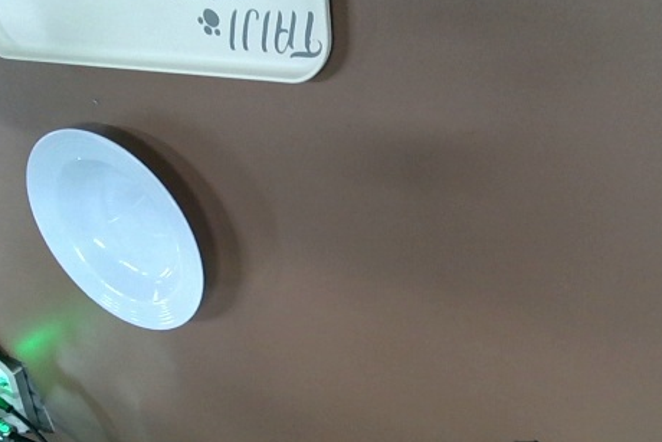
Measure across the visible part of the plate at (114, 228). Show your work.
Actual size ~ 21.5 cm
Edges: (47, 134), (182, 322)
Size in pixels = sqrt((182 - 47)**2 + (322 - 134)**2) = 231 px
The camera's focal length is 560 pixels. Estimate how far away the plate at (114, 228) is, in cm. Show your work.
Depth = focal length * actual size / size in pixels = 560 * 21.5 / 231 = 52.1 cm
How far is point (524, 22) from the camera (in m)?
0.330
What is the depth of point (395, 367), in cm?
51.5
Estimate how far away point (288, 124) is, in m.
0.434
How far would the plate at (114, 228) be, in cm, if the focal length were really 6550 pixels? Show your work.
Depth = focal length * actual size / size in pixels = 6550 * 21.5 / 231 = 609.6 cm
